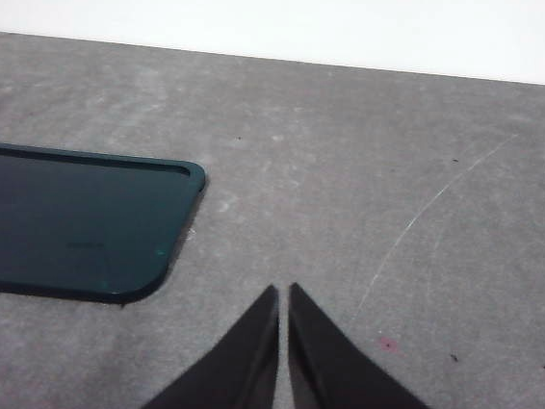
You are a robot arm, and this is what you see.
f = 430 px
**Question:** Say the depth of the flat dark plate near (71, 220). Answer in millimetres.
**Answer:** about 322 millimetres

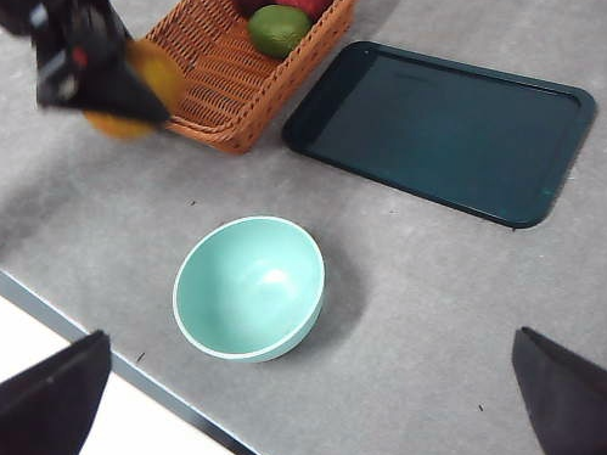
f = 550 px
**Question:** Say the depth of pixel (242, 18). Answer in millimetres.
**Answer:** about 672 millimetres

